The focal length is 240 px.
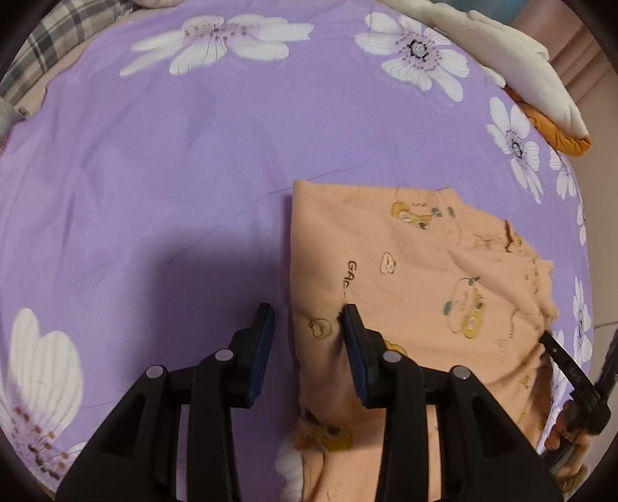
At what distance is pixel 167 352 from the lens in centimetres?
9.2

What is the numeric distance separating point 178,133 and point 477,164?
31.8 centimetres

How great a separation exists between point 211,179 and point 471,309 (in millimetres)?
190

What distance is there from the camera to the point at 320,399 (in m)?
0.090

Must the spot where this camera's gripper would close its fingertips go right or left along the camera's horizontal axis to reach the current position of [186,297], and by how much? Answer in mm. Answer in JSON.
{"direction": "left", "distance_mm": 60}

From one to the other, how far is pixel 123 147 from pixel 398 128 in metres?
0.236

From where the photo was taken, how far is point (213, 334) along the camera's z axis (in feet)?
0.335

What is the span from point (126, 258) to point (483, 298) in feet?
0.764

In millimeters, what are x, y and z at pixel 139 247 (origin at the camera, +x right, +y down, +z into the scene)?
(-91, -3, 103)

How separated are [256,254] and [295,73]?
0.193 meters

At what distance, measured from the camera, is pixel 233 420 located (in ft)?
0.294

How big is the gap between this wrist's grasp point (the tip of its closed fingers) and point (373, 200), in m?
0.081

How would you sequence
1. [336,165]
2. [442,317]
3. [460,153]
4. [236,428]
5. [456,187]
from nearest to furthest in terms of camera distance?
[236,428]
[442,317]
[336,165]
[456,187]
[460,153]

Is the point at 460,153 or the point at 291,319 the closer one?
the point at 291,319

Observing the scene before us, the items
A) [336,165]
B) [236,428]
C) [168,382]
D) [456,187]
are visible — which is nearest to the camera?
[168,382]

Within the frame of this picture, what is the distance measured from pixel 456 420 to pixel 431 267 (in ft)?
0.320

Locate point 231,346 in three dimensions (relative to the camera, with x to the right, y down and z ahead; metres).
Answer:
(-0.029, 0.035, 0.080)

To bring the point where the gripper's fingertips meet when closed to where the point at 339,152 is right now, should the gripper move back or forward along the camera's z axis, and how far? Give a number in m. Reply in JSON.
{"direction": "forward", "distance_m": 0.031}

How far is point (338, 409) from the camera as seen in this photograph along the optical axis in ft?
0.291

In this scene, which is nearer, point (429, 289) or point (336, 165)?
point (429, 289)

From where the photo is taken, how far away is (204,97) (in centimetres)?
14.7

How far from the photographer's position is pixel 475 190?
0.665 ft

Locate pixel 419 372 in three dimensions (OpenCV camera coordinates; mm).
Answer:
(37, 40, 66)

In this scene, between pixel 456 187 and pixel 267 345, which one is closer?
pixel 267 345

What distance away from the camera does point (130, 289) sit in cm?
9.6

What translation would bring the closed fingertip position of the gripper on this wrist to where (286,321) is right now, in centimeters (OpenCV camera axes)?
(-1.1, 0.0, -1.7)

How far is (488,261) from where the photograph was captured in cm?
14.4
